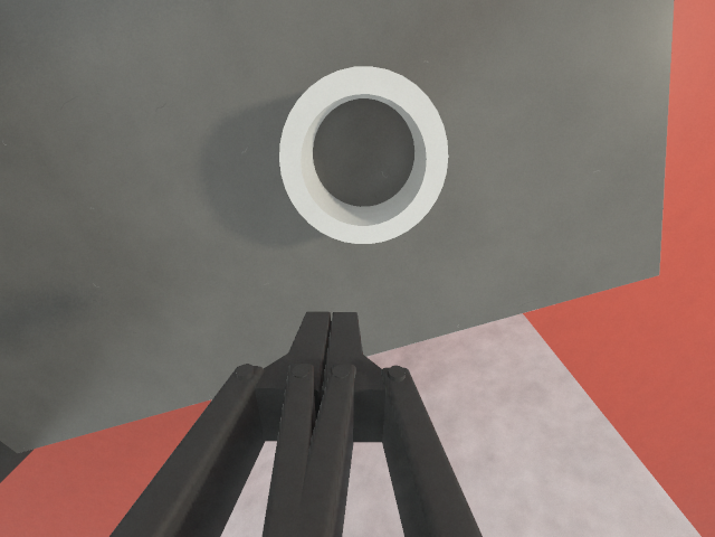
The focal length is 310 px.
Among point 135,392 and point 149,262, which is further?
point 135,392

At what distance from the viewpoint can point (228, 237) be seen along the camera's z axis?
261 millimetres

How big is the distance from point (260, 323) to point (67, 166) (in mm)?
195

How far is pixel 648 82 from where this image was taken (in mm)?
206

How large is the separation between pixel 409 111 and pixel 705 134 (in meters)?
1.271

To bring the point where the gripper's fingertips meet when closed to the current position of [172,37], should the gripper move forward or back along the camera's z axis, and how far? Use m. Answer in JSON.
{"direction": "forward", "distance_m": 0.081}

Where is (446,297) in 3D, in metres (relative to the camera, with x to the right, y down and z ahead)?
(0.081, 0.026, 0.282)

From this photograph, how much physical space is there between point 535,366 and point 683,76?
3.042ft

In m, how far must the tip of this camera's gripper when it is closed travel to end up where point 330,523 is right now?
0.069

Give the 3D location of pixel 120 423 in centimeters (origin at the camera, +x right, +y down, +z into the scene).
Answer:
(-28.4, 18.5, 36.9)

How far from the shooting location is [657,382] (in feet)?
4.383

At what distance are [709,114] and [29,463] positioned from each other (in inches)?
129.49

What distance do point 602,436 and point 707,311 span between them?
1.198 m

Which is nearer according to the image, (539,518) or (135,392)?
(135,392)

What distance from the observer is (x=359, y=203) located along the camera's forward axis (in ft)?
0.805

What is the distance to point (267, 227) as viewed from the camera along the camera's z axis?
0.840 feet

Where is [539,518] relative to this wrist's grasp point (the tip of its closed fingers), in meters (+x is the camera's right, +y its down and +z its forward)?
(0.252, 0.308, 0.294)

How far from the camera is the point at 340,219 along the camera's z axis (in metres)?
0.205

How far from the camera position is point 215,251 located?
267 mm

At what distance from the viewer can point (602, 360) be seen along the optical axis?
1.290 meters

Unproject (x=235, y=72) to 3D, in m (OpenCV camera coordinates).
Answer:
(-0.082, -0.132, 0.208)

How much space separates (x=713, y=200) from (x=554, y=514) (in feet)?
3.888

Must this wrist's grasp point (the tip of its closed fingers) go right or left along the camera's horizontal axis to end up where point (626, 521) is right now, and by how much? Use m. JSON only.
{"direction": "right", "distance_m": 0.341}

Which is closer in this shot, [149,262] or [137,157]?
[137,157]

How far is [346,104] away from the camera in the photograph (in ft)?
0.705

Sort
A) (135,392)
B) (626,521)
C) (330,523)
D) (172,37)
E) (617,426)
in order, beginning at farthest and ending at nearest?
(617,426) > (626,521) > (135,392) > (172,37) > (330,523)

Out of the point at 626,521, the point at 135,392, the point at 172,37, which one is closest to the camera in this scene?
the point at 172,37
